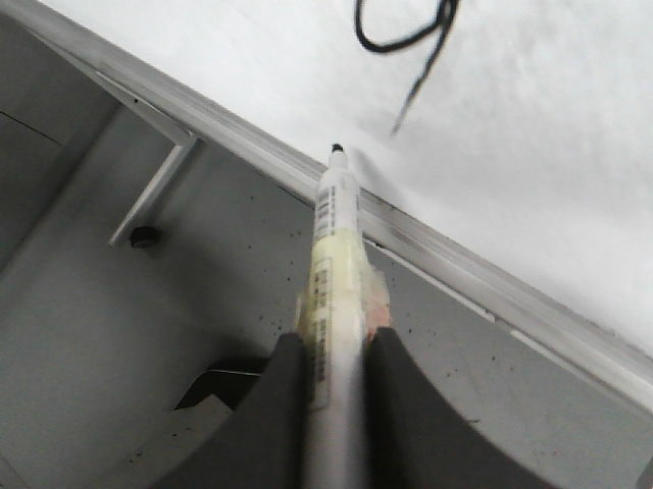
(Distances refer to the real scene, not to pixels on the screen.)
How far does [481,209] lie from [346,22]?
0.085 metres

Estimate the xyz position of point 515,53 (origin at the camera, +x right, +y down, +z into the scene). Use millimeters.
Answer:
(57, -55, 154)

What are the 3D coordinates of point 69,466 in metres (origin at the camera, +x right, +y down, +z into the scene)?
(-0.591, 0.526, 1.140)

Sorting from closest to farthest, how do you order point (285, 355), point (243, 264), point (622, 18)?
point (285, 355)
point (622, 18)
point (243, 264)

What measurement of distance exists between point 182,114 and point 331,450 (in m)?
0.210

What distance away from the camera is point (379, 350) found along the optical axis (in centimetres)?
10.1

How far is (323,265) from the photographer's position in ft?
0.435

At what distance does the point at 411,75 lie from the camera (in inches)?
6.99

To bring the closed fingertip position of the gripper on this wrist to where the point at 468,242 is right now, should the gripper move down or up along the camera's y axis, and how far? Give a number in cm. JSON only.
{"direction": "up", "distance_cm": 2.8}

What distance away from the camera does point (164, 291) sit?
1193 mm

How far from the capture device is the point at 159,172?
117.1 cm

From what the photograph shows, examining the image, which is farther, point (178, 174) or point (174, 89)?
point (178, 174)

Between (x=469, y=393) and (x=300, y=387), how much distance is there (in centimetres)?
98.0

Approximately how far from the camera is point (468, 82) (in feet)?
0.549

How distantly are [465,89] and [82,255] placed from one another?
1.283m

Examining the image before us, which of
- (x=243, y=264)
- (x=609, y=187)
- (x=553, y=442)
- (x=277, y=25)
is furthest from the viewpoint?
(x=243, y=264)

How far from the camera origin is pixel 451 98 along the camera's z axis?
174mm

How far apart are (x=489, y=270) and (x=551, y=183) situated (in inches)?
1.85

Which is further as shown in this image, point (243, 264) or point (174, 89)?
point (243, 264)

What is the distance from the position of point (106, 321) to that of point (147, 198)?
12.31 inches

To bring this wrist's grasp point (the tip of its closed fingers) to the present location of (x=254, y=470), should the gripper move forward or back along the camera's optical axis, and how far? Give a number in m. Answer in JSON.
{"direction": "back", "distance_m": 0.053}

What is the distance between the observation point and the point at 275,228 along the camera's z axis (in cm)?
116.7

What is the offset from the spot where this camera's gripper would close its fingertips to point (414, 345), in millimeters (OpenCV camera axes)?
(173, 200, 918)

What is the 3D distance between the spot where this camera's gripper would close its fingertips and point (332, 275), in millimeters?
24

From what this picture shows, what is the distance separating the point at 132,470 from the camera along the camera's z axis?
66.1cm

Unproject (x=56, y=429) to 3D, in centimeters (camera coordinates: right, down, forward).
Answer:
(-63.5, 45.3, 116.8)
